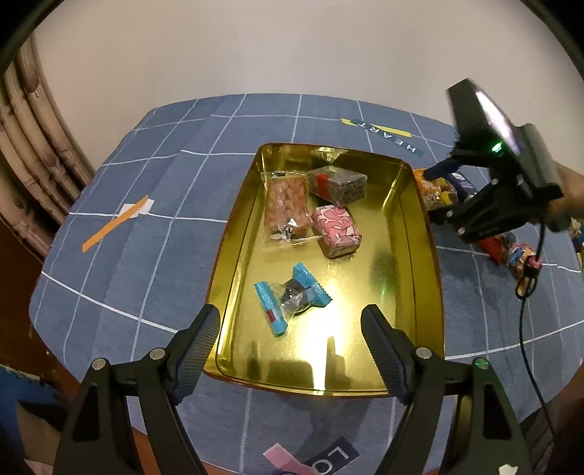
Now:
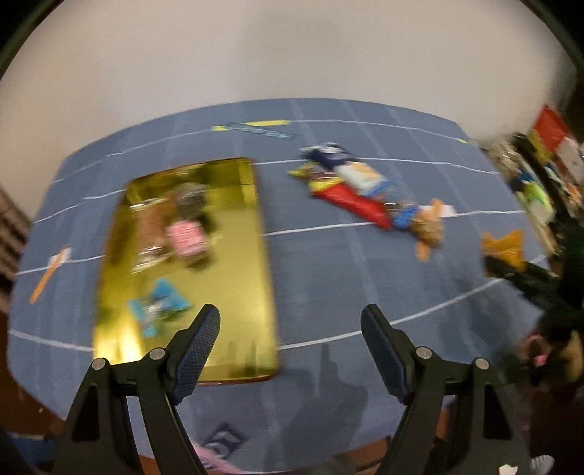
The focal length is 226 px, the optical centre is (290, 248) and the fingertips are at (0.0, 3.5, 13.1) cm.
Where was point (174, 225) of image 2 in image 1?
[325, 207]
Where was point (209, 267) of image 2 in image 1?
[351, 264]
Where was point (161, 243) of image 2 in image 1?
[302, 224]
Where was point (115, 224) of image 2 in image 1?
[241, 188]
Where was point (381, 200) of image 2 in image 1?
[505, 236]
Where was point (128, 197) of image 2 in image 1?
[260, 161]
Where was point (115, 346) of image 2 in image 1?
[229, 336]
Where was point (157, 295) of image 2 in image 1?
[296, 284]
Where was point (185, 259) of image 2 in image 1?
[335, 250]
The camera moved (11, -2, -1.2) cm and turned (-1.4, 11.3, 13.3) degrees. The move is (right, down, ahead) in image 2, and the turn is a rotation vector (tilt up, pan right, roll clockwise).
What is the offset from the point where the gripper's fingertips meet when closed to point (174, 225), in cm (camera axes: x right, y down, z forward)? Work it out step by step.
Match in image 1: (325, 207)
Lens distortion: too large to triangulate
Depth ≈ 23.0 cm
Right of the camera ≈ -13.2 cm
Down from the camera ≈ -2.6 cm
From the fingertips = (right, down, depth) - fingertips = (-13.2, -2.6, 23.0) - (0.0, 3.5, 13.1) = (-13.2, -6.1, 9.9) cm
Between the fingers? no
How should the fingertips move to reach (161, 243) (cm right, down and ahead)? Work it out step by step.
Match in image 1: (302, 224)
Lens distortion: too large to triangulate
Depth ≈ 22.4 cm
Right of the camera ≈ -14.6 cm
Down from the camera ≈ -0.6 cm
From the fingertips = (right, down, depth) - fingertips = (-14.6, -0.6, 22.4) - (0.0, 3.5, 13.1) = (-14.6, -4.1, 9.3) cm
Between the fingers? no
